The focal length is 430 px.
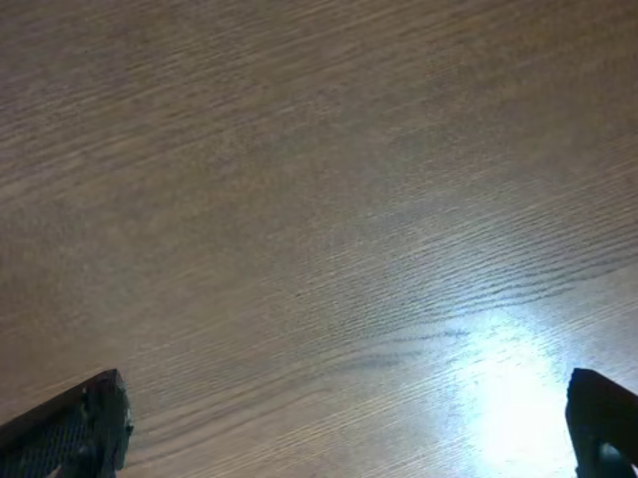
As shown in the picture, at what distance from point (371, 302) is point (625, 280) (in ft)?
0.58

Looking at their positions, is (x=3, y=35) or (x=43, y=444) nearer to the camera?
(x=43, y=444)

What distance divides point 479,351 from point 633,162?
0.516 ft

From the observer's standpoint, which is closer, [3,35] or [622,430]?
[622,430]

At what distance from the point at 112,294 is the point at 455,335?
8.24 inches

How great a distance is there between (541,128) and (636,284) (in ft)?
0.43

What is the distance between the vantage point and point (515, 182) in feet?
0.86

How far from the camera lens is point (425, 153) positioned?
252 millimetres

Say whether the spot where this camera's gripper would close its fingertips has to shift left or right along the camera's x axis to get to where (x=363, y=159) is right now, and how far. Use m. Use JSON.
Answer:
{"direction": "right", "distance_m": 0.022}

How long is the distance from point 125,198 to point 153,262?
0.04m

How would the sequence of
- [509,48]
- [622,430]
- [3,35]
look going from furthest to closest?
[509,48] > [3,35] > [622,430]

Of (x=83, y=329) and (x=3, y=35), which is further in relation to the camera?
(x=83, y=329)

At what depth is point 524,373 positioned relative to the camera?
0.29 metres

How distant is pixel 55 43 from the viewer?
0.730 feet

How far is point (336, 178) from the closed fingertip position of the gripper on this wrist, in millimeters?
170

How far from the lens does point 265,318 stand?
10.25 inches

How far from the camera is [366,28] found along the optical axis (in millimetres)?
236

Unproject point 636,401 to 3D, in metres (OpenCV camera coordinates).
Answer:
(0.054, 0.028, 0.071)

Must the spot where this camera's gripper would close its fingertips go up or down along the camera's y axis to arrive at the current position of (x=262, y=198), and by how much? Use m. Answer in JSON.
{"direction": "up", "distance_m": 0.058}

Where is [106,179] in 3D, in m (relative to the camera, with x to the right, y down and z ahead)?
(-0.114, -0.032, 0.237)

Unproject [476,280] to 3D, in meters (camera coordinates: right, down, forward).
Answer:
(0.100, 0.027, 0.270)

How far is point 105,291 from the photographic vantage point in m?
0.25

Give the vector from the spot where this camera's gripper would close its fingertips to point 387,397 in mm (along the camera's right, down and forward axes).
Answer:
(41, 69, 184)

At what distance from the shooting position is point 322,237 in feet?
0.84

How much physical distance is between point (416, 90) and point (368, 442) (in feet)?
0.74

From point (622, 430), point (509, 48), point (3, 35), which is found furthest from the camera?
point (509, 48)

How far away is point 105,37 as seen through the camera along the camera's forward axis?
22.4 cm
